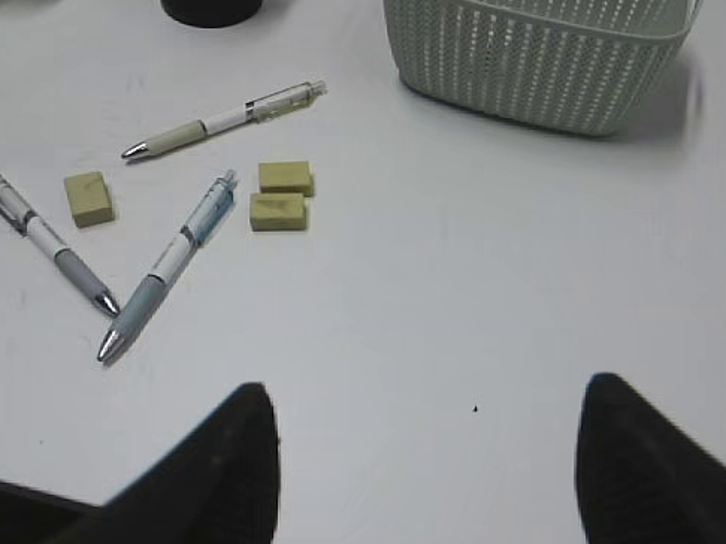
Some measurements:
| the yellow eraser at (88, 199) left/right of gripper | left |
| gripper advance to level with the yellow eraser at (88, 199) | 31.2 cm |
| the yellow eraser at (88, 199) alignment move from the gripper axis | 19.1 cm left, then 5.9 cm down |
